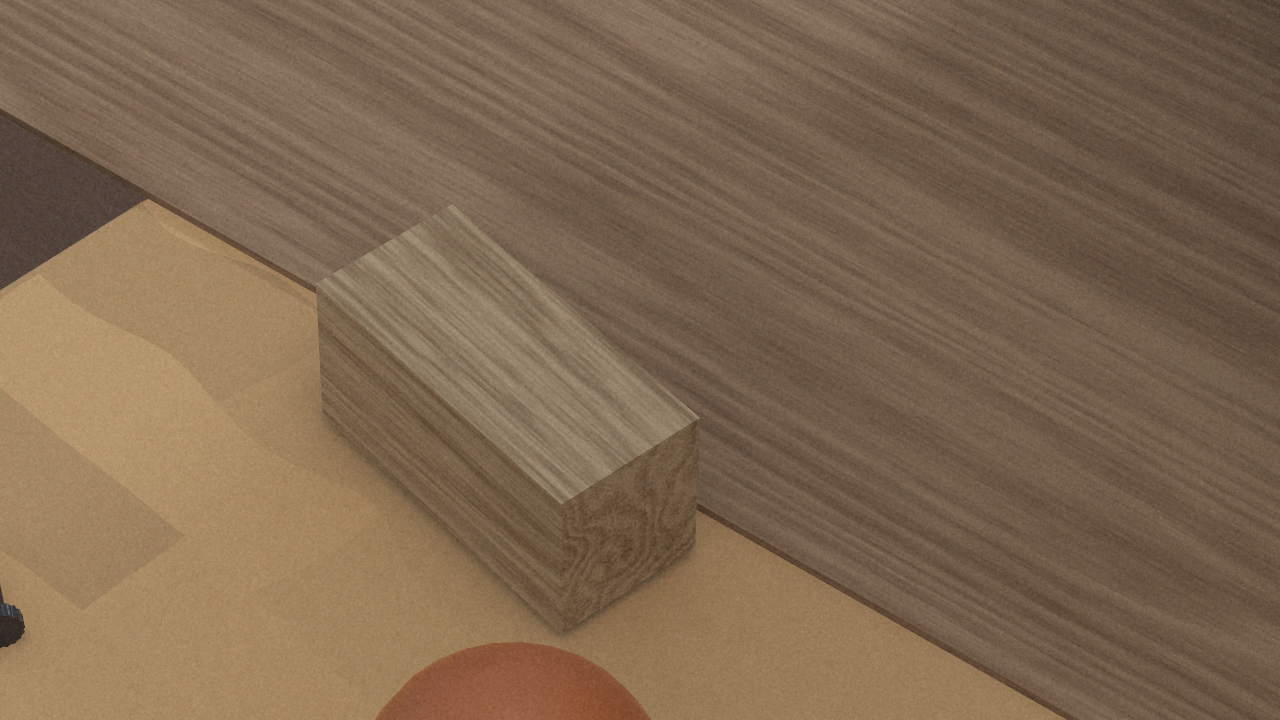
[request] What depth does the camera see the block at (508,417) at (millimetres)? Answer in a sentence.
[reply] It's roughly 878 mm from the lens.
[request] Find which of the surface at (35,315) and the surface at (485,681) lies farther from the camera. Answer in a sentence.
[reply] The surface at (35,315), it's more distant.
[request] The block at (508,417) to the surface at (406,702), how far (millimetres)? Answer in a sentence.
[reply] It's about 79 mm.
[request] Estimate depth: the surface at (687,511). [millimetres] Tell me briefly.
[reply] About 896 mm.
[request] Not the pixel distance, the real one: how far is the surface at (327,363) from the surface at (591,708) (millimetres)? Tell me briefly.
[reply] Just about 129 mm.
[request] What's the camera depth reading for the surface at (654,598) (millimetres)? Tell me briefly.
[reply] Somewhere near 900 mm.
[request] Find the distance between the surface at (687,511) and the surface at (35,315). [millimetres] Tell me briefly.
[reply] About 146 mm.
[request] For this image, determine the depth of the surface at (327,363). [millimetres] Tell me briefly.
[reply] 915 mm or so.
